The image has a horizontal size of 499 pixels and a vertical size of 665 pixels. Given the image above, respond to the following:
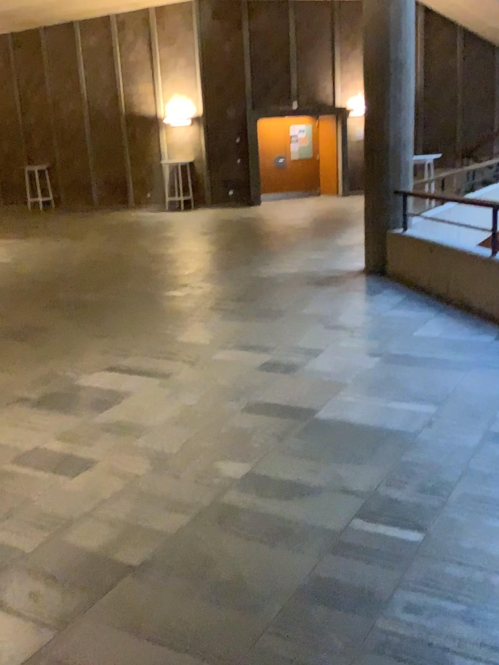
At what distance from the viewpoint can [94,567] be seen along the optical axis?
274 cm

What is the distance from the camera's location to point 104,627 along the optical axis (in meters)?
2.40

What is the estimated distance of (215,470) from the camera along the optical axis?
137 inches

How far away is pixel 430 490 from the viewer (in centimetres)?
318

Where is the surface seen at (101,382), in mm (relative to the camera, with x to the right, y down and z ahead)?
(-996, 341, 4788)

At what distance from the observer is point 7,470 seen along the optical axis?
3587mm

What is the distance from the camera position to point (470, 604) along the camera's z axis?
2.42 m

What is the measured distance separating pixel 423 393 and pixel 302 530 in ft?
5.65

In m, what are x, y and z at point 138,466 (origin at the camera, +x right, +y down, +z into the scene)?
(-0.55, 0.67, 3.56)

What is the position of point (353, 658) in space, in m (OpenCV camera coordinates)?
(0.32, 1.00, 2.21)

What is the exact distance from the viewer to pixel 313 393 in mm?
4443

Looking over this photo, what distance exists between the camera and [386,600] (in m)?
2.46

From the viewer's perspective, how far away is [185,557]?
277cm

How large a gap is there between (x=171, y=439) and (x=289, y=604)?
1.53 meters
